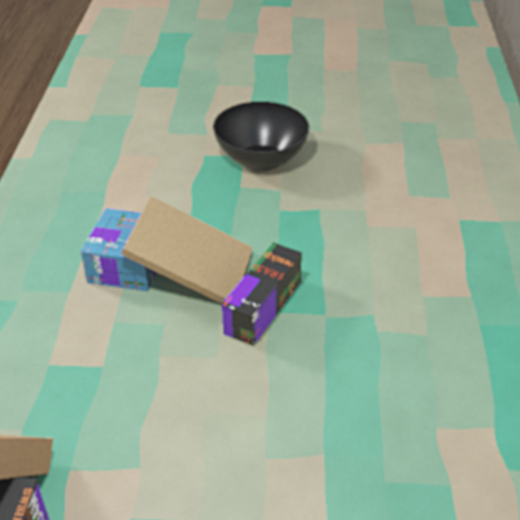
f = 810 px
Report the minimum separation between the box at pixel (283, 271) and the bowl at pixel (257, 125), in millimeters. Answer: 138 millimetres
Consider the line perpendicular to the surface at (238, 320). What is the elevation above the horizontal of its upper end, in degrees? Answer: 1 deg
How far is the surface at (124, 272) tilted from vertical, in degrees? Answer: 0 deg
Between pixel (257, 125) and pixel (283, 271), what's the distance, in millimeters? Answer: 275 millimetres
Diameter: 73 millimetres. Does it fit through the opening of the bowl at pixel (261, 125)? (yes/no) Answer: yes
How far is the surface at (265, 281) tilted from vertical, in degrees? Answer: 89 deg
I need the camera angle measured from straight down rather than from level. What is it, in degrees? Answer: 49 deg
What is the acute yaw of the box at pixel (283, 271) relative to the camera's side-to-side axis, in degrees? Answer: 61 deg
